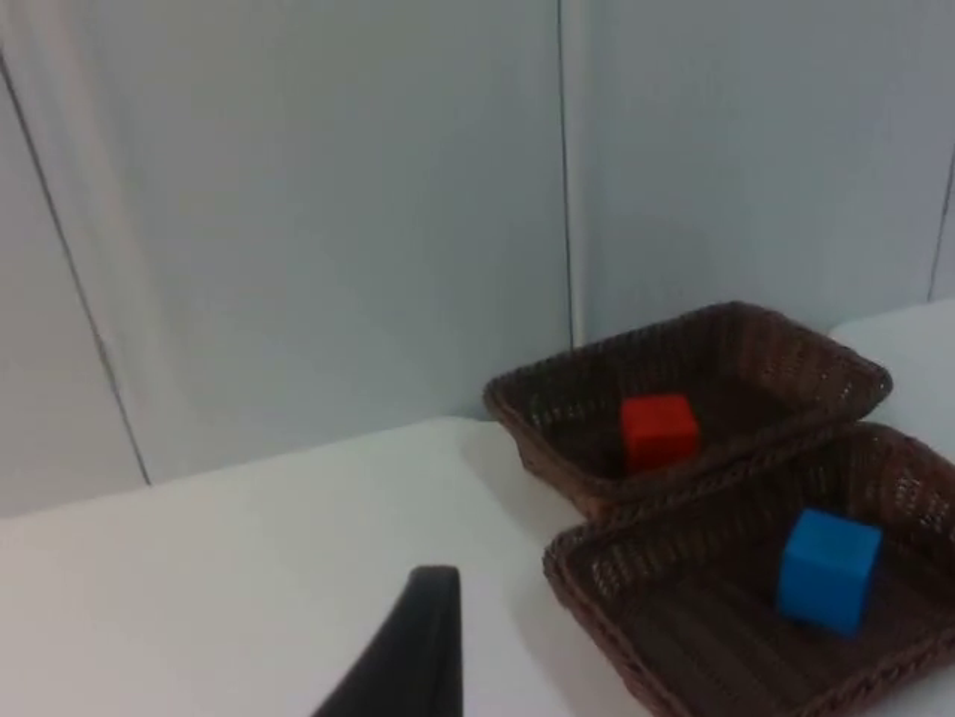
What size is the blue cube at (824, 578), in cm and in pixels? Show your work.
True size: about 6.8 cm
Opposite edges: (812, 621), (842, 518)
Apparent size = sqrt((842 - 812)^2 + (621 - 518)^2) = 107 px
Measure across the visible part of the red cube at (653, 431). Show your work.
True size: about 5.6 cm
Opposite edges: (624, 436), (698, 425)
Apparent size = sqrt((698 - 624)^2 + (436 - 425)^2) = 75 px
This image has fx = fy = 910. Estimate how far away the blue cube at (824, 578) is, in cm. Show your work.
Distance = focal length * true size / apparent size = 910 * 6.8 / 107 = 57.8 cm
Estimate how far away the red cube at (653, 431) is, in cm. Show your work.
Distance = focal length * true size / apparent size = 910 * 5.6 / 75 = 67.9 cm
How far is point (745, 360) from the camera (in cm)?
83.4
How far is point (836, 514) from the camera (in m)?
0.676
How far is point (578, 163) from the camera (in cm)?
77.1
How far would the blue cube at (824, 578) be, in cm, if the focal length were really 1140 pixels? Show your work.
Distance = focal length * true size / apparent size = 1140 * 6.8 / 107 = 72.4 cm
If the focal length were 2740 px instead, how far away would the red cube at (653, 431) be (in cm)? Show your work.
Distance = focal length * true size / apparent size = 2740 * 5.6 / 75 = 204.6 cm
